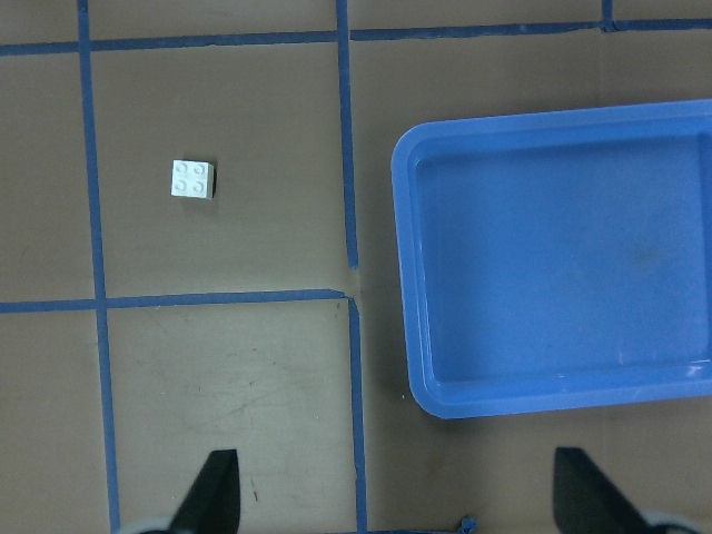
[request] For a 20 millimeters opening, is the white block narrow enough? True or false?
[reply] false
